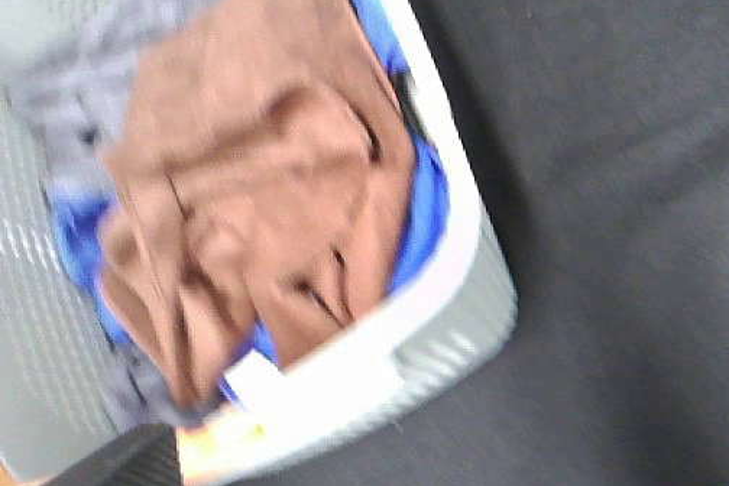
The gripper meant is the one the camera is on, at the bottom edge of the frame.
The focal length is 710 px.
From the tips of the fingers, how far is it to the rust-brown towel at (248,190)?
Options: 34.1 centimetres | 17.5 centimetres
34.1 centimetres
